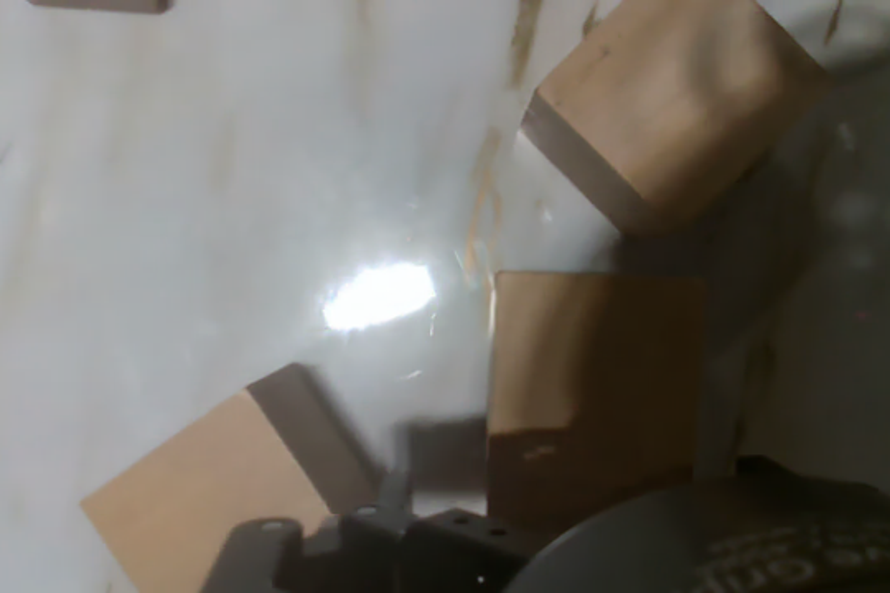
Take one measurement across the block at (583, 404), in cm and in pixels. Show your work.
Physical span ≈ 5.8 cm
Edge pixels: (490, 400), (696, 410)
Span in the image = √((696 - 490)² + (410 - 400)²) = 206 px
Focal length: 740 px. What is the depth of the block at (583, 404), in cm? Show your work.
Distance from the camera = focal length × physical span / span in the image = 740 × 5.8 / 206 = 20.8 cm
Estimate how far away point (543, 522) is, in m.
0.212
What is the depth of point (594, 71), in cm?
21.1
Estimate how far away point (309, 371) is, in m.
0.275
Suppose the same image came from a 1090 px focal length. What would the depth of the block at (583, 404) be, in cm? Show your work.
Distance from the camera = focal length × physical span / span in the image = 1090 × 5.8 / 206 = 30.7 cm
